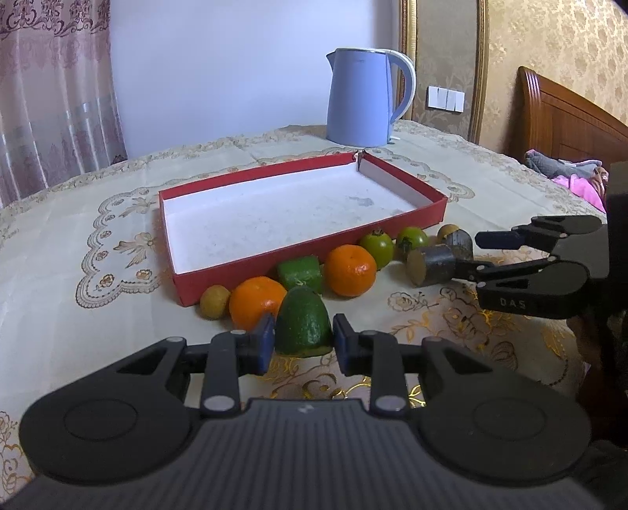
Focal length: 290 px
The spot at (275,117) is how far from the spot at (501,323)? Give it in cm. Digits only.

117.2

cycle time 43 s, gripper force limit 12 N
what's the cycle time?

43 s

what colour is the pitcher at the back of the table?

The pitcher is light blue.

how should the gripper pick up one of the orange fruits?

Close the jaws gently around its middle and stop once it's held, so the skin doesn't get crushed.

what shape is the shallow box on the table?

rectangular

